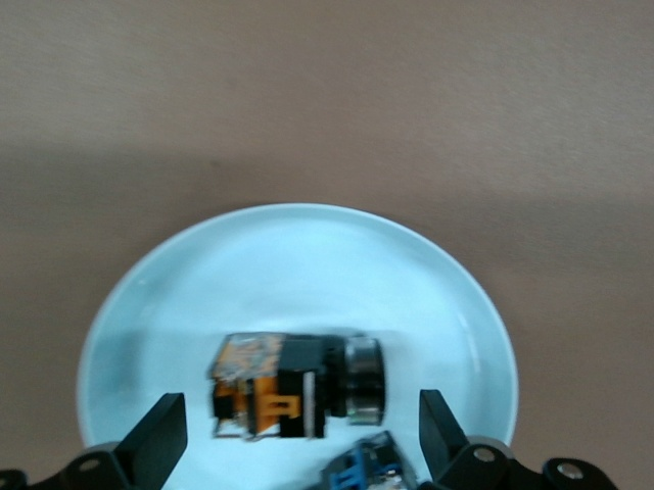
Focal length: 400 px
Does the distance from the fingertips to the blue plate seen at [307, 255], in a straight line, come to more than 0.03 m?
a. Yes b. No
Answer: a
For the switch to reach the blue plate seen at [307, 255], which vertical direction in the image does it need to move?
a. up b. down
Answer: a
